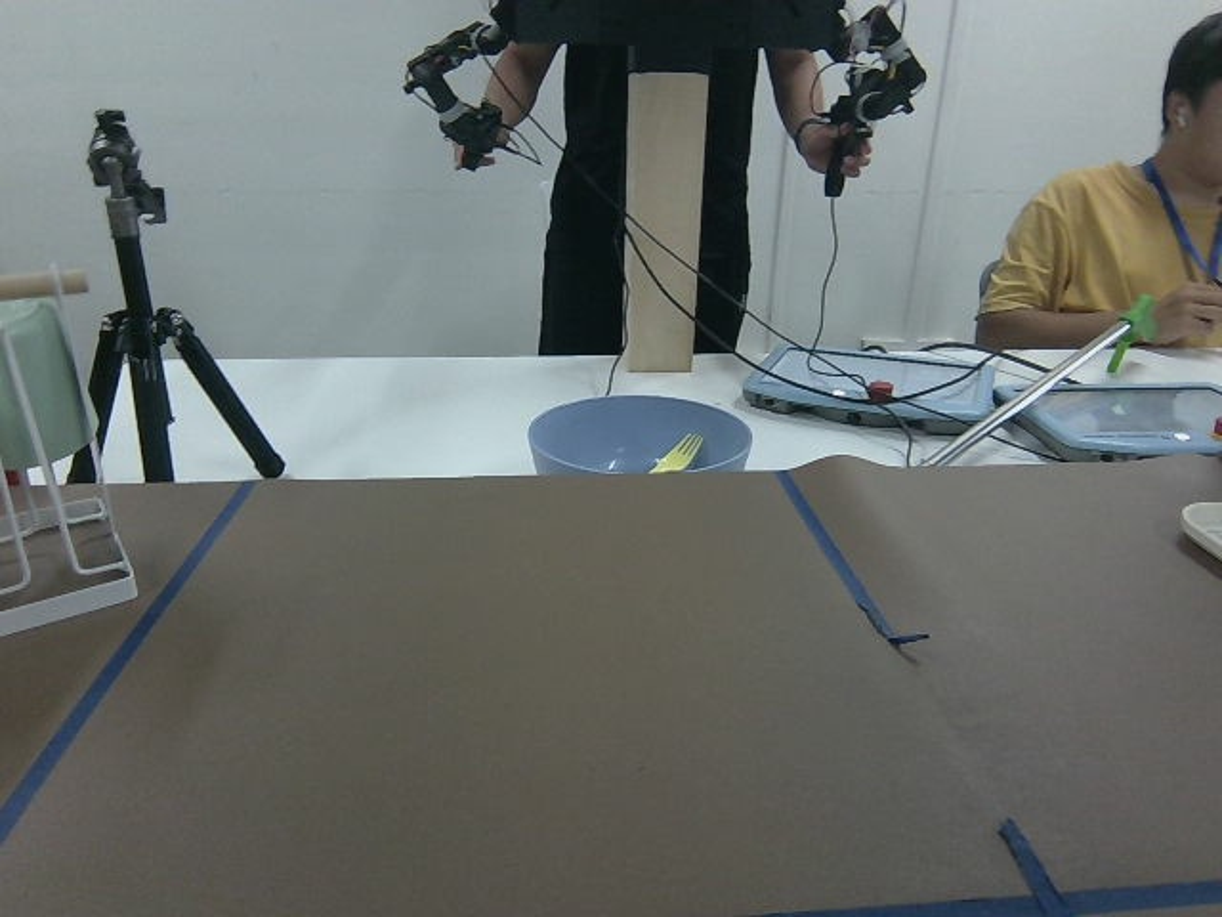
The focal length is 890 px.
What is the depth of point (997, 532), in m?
0.59
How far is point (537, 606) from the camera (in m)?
0.50
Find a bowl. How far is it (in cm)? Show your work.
Position in the image: (617, 434)
Edges: (527, 434), (751, 434)
Apparent size = 751 - 527 = 224 px
True size: about 19.6 cm
Distance from the camera = focal length * true size / apparent size = 890 * 19.6 / 224 = 77.9 cm
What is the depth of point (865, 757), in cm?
39.2
